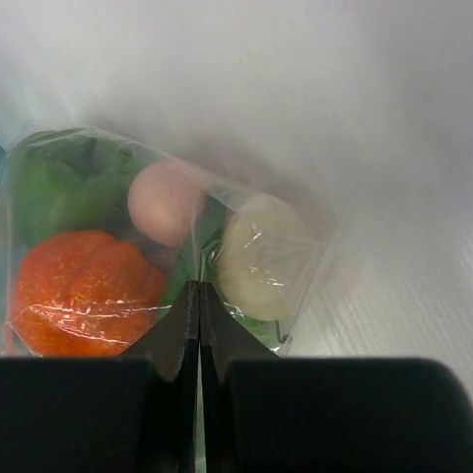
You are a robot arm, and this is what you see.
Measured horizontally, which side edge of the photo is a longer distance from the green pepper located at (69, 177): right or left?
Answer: Right.
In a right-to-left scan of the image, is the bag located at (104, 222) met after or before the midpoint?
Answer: After.
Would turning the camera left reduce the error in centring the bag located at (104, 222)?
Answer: Yes.
